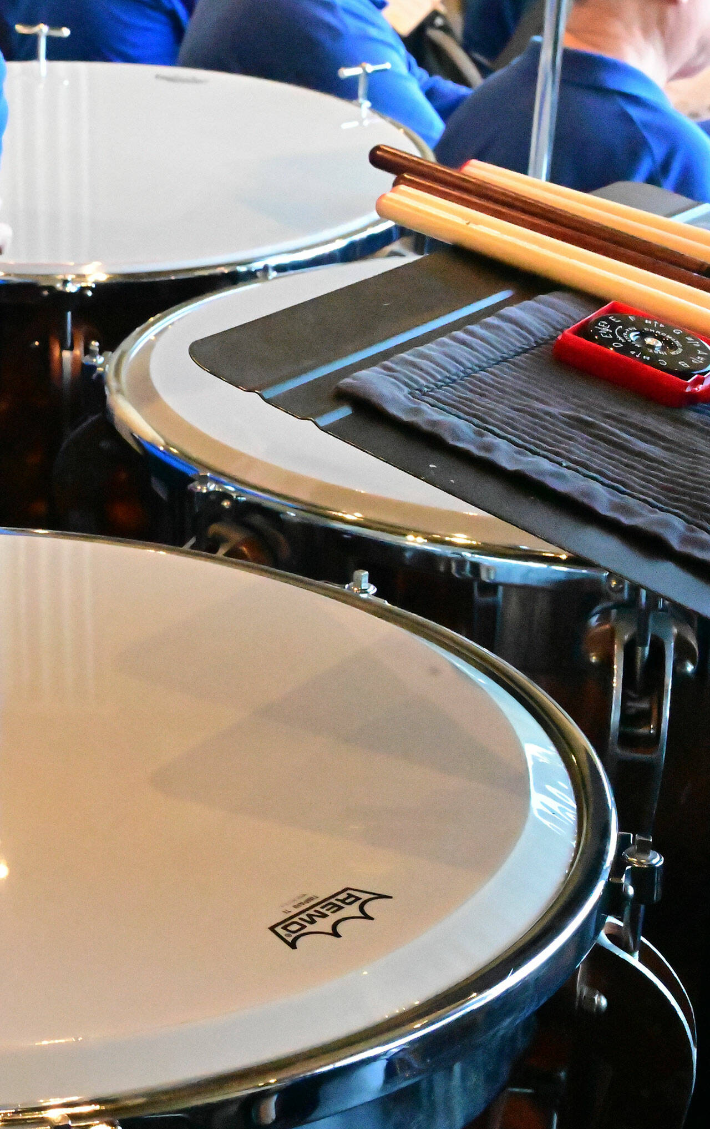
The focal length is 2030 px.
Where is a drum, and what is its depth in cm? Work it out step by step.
Location: (343, 502)
Edge pixels: (117, 352), (605, 673)
Size in the image = sqrt((605 - 117)^2 + (673 - 352)^2) = 584 px
True size ≈ 55.9 cm
Depth = focal length * true size / size in the image = 2030 * 55.9 / 584 = 194.3 cm
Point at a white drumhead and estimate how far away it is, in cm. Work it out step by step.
Location: (271, 433)
Edge pixels: (136, 341), (559, 551)
Size in the image = sqrt((559 - 136)^2 + (551 - 341)^2) = 472 px
True size ≈ 48.1 cm
Depth = focal length * true size / size in the image = 2030 * 48.1 / 472 = 206.9 cm
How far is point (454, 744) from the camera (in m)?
1.62
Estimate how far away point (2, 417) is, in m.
2.46
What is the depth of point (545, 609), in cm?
186.1
